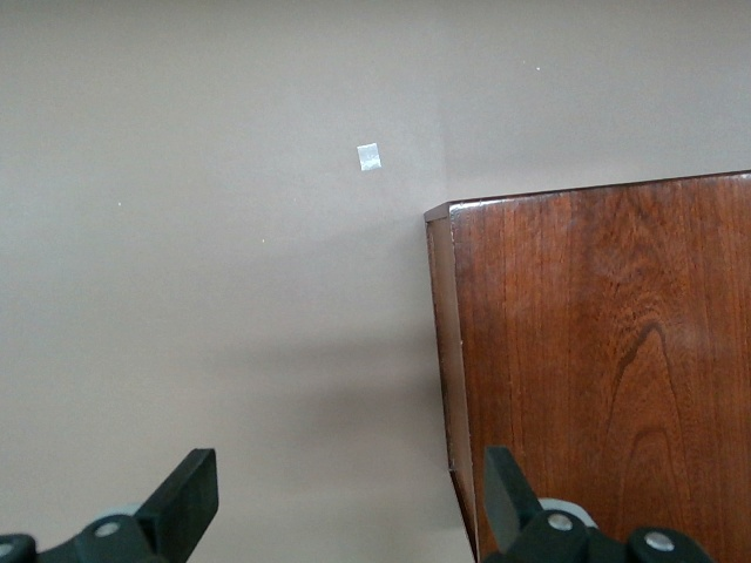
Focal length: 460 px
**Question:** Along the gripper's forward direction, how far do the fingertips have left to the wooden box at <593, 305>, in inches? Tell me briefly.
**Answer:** About 8.0 inches, forward only.

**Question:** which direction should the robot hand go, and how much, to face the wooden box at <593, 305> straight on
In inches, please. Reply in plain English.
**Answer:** 7.2 inches to the right and 1.2 inches up to line up with the wooden box at <593, 305>.

